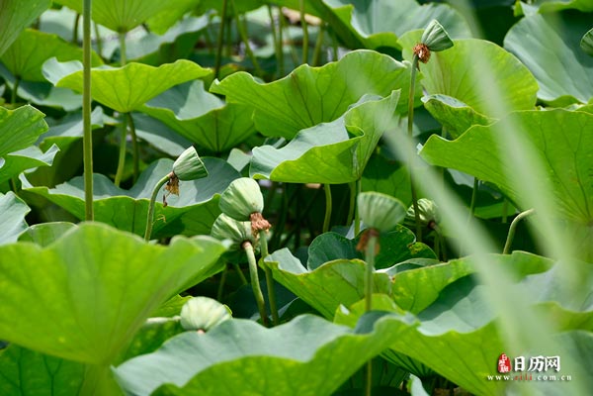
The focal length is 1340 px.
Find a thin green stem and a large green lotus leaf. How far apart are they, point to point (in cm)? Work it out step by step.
Thin green stem: pixel (411, 150), depth ≈ 243.6 cm
Large green lotus leaf: pixel (136, 199), depth ≈ 257.9 cm
Gap across the image ≈ 52.5 cm
Depth gap = 257.9 − 243.6 = 14.3 cm
Total distance = √(gap across the image² + depth gap²) = √(52.5² + 14.3²) = 54.4 cm
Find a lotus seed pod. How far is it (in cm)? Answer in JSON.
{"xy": [204, 314], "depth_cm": 206.0}
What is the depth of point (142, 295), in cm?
191.3
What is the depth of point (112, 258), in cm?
187.4
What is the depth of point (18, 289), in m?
1.89
